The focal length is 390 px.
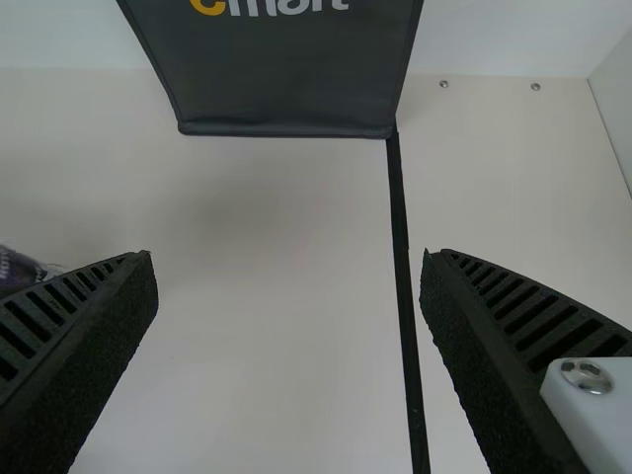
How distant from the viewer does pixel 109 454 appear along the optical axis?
0.37m

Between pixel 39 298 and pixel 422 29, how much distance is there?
0.57 metres

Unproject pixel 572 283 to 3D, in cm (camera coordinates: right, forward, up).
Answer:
(30.2, 45.4, -5.6)

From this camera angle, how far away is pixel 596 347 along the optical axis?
0.07 m

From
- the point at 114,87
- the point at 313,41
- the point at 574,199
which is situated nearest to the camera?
the point at 313,41

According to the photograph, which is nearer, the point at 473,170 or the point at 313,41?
the point at 313,41

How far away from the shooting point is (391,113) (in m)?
0.51

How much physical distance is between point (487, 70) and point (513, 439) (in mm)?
638

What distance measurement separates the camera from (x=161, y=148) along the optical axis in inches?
20.76

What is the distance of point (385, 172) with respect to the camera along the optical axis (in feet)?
1.69

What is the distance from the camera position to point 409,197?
500mm

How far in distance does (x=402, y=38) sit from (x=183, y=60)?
24.4 cm

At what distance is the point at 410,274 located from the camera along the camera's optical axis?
1.499 feet

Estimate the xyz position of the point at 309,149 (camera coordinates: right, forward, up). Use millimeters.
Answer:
(-10, 529, 118)

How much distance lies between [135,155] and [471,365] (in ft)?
1.77

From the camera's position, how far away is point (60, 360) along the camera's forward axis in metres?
0.07

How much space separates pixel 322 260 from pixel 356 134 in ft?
0.62

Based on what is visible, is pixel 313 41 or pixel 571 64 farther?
pixel 571 64

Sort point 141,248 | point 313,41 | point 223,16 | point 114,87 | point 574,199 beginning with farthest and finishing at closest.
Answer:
point 114,87
point 574,199
point 141,248
point 313,41
point 223,16

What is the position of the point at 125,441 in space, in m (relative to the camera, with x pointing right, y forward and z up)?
(-0.189, 0.379, -0.203)

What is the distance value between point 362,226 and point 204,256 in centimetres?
19.5

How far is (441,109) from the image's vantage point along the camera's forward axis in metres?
0.56

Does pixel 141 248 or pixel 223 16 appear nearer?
pixel 223 16
